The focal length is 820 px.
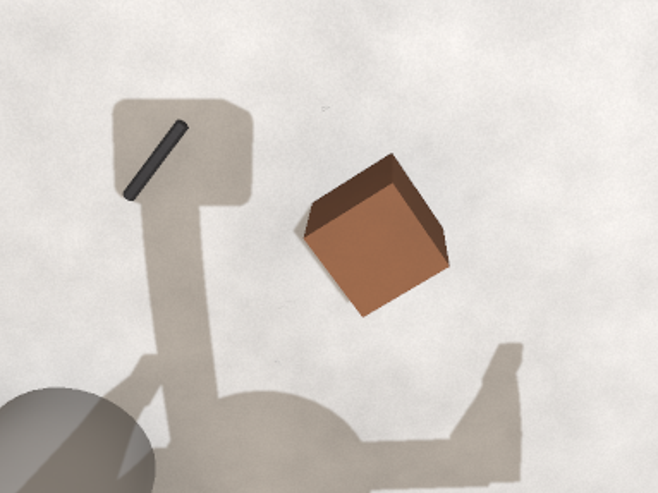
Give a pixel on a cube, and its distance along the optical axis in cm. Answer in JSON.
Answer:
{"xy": [377, 236], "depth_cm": 23.2}

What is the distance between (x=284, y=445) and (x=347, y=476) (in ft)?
0.087

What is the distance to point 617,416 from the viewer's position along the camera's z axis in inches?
11.25

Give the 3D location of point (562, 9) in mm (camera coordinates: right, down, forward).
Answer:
(68, -69, 234)

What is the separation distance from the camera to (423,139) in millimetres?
252

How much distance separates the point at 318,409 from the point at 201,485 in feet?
0.180

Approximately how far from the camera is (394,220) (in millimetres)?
230

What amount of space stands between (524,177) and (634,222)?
4.0cm

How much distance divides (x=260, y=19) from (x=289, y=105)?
0.087 feet

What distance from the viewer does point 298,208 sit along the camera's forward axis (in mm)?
263

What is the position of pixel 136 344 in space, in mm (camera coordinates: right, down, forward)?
(-65, 33, 286)

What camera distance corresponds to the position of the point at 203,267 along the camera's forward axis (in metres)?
0.273

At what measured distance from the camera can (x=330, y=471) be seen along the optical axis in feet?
0.991

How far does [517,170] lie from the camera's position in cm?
25.3

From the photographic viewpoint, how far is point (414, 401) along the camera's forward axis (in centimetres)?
28.8
